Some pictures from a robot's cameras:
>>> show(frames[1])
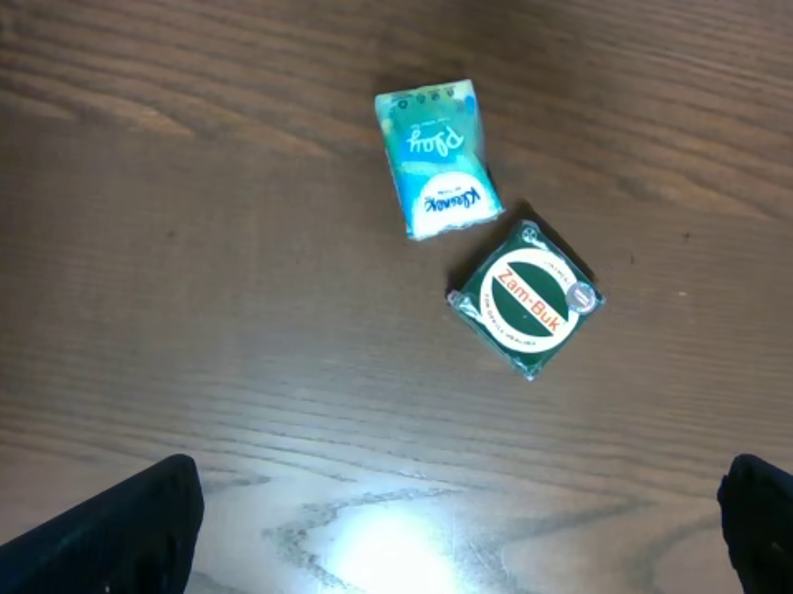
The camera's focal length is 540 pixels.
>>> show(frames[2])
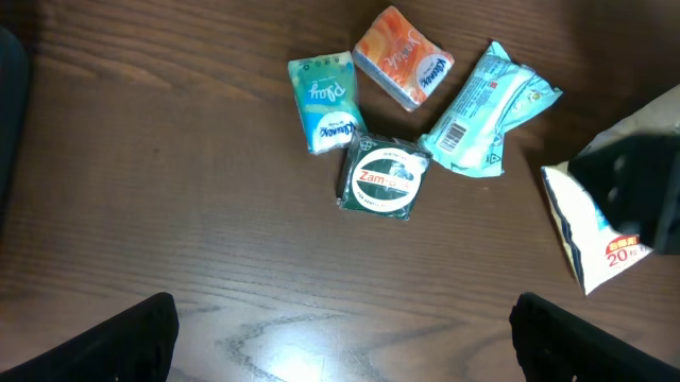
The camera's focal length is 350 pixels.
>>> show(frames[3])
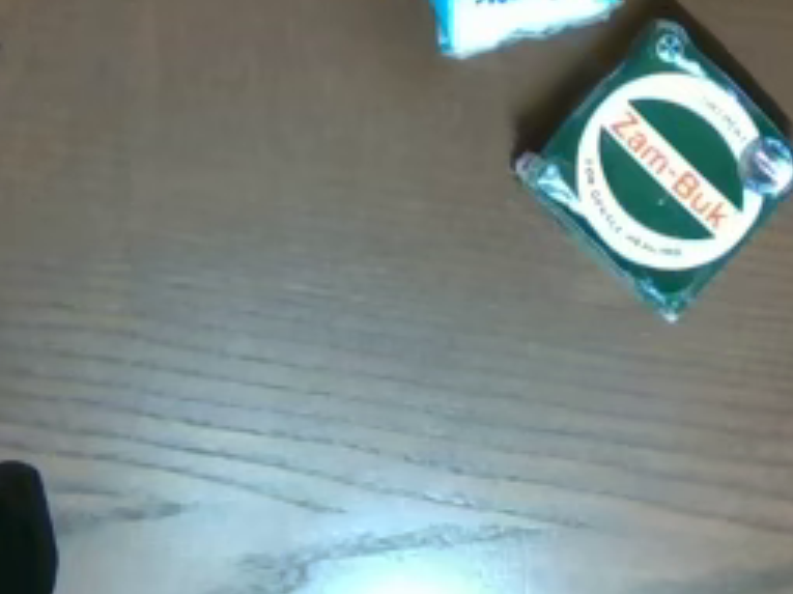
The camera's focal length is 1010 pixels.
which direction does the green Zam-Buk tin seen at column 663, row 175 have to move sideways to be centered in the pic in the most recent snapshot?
Left
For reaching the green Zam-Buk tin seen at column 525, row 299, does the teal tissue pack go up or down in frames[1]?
Down
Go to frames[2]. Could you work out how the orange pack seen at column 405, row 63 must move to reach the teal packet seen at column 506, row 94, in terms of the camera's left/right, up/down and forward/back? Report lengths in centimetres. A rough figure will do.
9 centimetres right, 2 centimetres down and 1 centimetre forward
